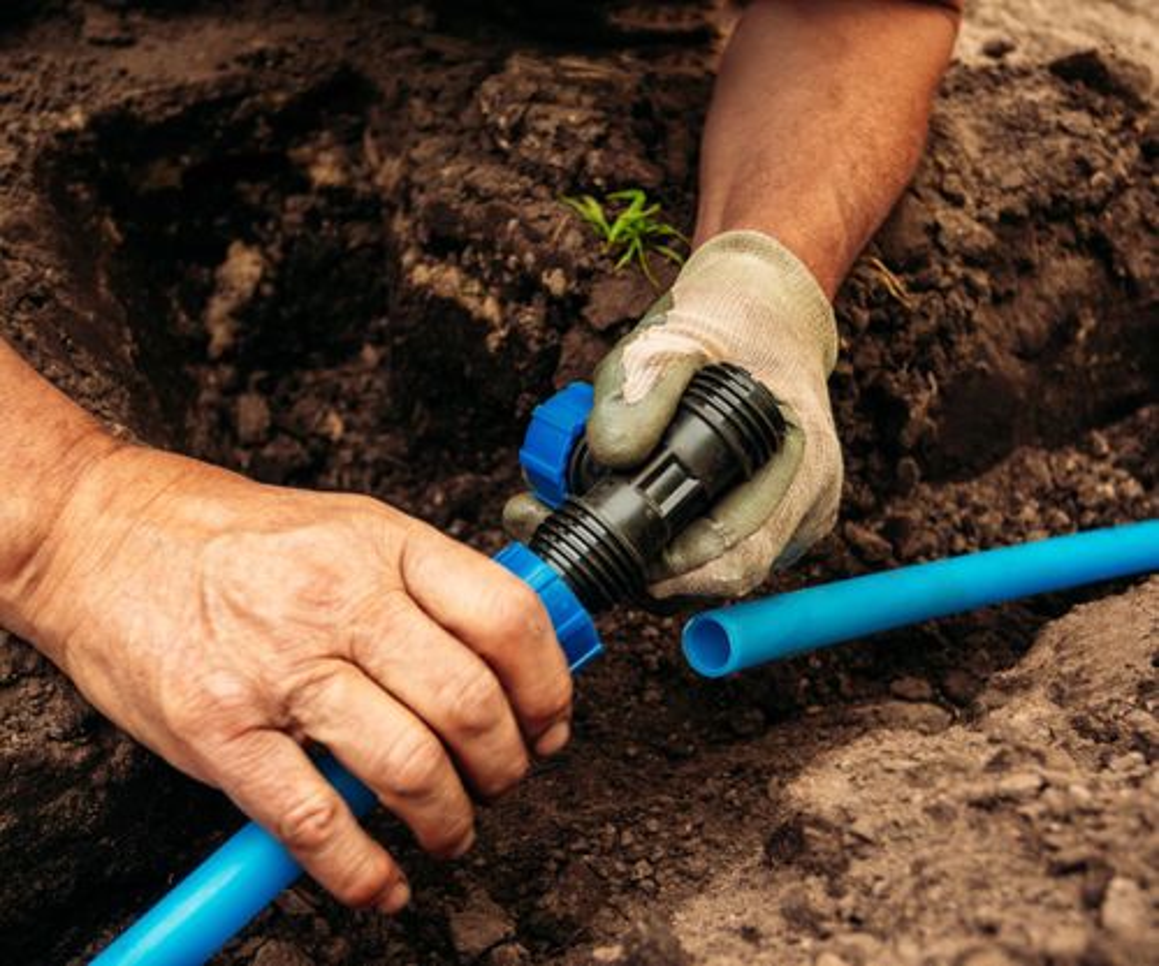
(1) length the blue fitting nut located at (555,603) please
Use a full sentence.
Solution: The longest visible dimension of the blue fitting nut located at (555,603) is 0.048 metres.
(2) Does the work glove located at (777,353) fit in 0.05 metres of space side to side?
Solution: No
(3) How wide is the black pipe fitting located at (659,487) where the fingers would close on it? Use a full sentence.
Solution: A grasp on the black pipe fitting located at (659,487) requires a jaw opening of about 0.048 metres.
(4) Depth of the green sprout located at (629,228) from the viewer? Use a full sentence.
Solution: The distance between the camera and the green sprout located at (629,228) comes out to 0.842 metres.
(5) How far away from the viewer does the work glove located at (777,353) sit? Use a full sentence.
Solution: The camera sees the work glove located at (777,353) at a depth of 0.726 metres.
(6) From the work glove located at (777,353), how far is the blue fitting nut located at (555,603)? Use a full sentence.
Solution: From the work glove located at (777,353) to the blue fitting nut located at (555,603) it is 0.150 metres.
(7) At what distance from the camera does the blue fitting nut located at (555,603) appear? Use a full sentence.
Solution: The blue fitting nut located at (555,603) is at a depth of 0.642 metres.
